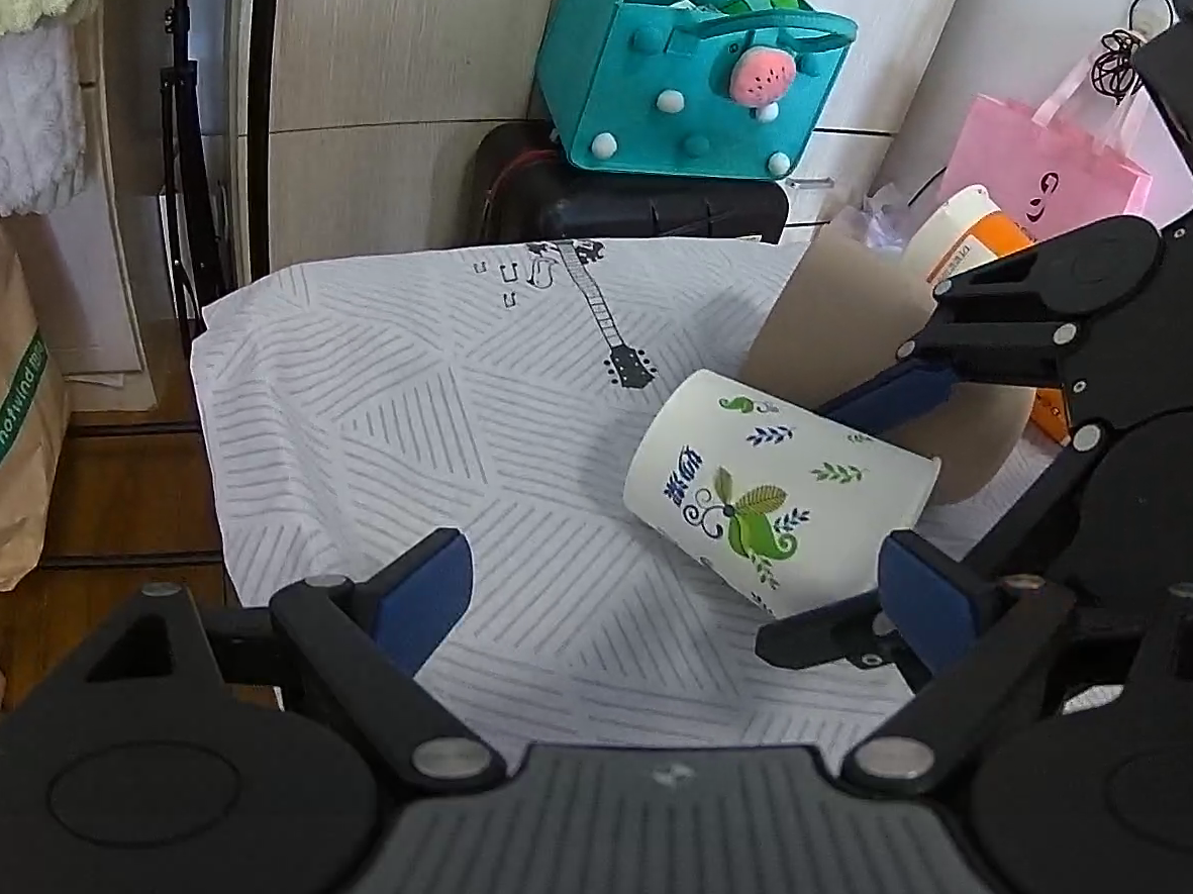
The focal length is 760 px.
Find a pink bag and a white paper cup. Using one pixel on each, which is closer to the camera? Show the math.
Pink bag: pixel (1054, 176), depth ≈ 93.0 cm
White paper cup: pixel (773, 495), depth ≈ 20.6 cm
Compare the depths: 20.6 < 93.0
Closer to the camera: white paper cup
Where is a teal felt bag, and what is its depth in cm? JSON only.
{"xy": [678, 71], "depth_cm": 69.3}
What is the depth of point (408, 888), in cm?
4.0
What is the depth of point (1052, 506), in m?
0.14
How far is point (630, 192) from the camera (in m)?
0.77
